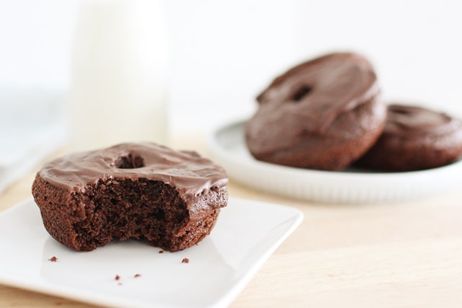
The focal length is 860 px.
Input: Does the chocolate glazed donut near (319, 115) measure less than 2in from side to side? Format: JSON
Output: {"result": false}
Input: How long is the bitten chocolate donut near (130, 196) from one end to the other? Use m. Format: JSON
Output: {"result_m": 0.081}
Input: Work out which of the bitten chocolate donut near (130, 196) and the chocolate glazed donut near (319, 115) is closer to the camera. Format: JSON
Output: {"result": "bitten chocolate donut"}
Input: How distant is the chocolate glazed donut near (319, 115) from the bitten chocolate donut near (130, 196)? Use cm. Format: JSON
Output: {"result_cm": 12.0}
